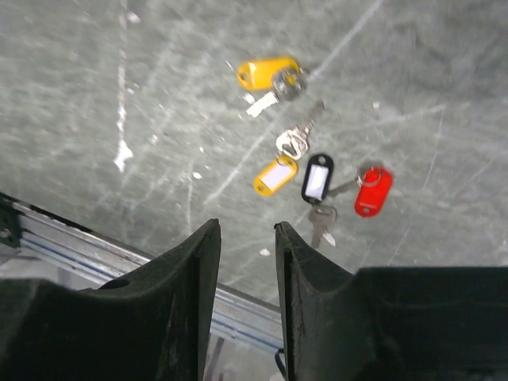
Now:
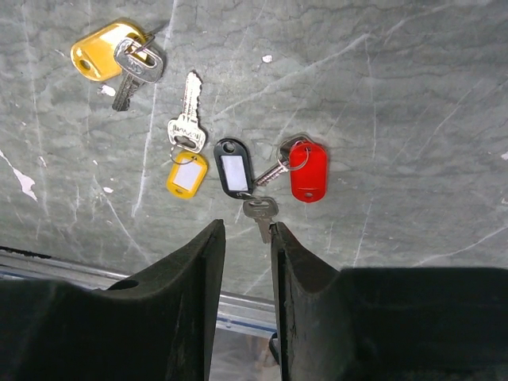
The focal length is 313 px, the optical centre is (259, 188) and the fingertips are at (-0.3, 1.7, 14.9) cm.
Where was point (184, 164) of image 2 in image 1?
[280, 166]
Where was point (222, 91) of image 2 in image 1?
[335, 119]
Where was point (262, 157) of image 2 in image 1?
[342, 173]
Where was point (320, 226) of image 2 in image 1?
[363, 241]
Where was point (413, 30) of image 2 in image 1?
[473, 111]
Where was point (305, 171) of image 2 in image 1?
[371, 190]
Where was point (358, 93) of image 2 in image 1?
[427, 141]
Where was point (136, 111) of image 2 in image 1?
[262, 118]
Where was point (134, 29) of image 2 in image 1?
[295, 64]
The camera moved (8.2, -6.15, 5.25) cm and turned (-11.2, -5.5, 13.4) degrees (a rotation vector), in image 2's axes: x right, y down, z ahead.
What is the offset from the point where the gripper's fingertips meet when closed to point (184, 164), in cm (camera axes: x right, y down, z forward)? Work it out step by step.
Match in image 1: (280, 166)
Lens distortion: small
With the camera's turn undone = (280, 166) rotated by (11.2, 5.5, -13.4) degrees = (298, 95)
Disparity in x = 298 - 184 = 114 px
Pixels from centre = 298 - 259 = 39 px
Depth = (focal length * move right - pixels from centre * move ahead) / disparity = (313 * 8.2 - 39 * 5.25) / 114 = (2566.6 - 204.75) / 114 = 2361.85 / 114 = 20.7 cm
Right of the camera = (x - centre x) * depth / focal length = (184 - 259) * 20.7 / 313 = -5.0 cm
Down from the camera = (y - centre y) * depth / focal length = (164 - 188) * 20.7 / 313 = -1.6 cm
From the fingertips = (right, down, depth) - fingertips = (-5.0, -1.6, 20.7) - (-0.3, 1.7, 14.9) = (-4.7, -3.3, 5.8) cm
Between the fingers? no
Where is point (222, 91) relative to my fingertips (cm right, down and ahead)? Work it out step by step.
Match in image 1: (335, 119)
Lens distortion: small
With the camera's turn undone = (335, 119) rotated by (11.2, 5.5, -13.4) degrees = (347, 27)
Disparity in x = 347 - 222 = 125 px
Pixels from centre = 347 - 259 = 88 px
Depth = (focal length * move right - pixels from centre * move ahead) / disparity = (313 * 8.2 - 88 * 5.25) / 125 = (2566.6 - 462) / 125 = 2104.6 / 125 = 16.8 cm
Right of the camera = (x - centre x) * depth / focal length = (222 - 259) * 16.8 / 313 = -2.0 cm
Down from the camera = (y - centre y) * depth / focal length = (91 - 188) * 16.8 / 313 = -5.2 cm
From the fingertips = (right, down, depth) - fingertips = (-2.0, -5.2, 16.8) - (-0.3, 1.7, 14.9) = (-1.7, -6.9, 1.9) cm
Between the fingers? no
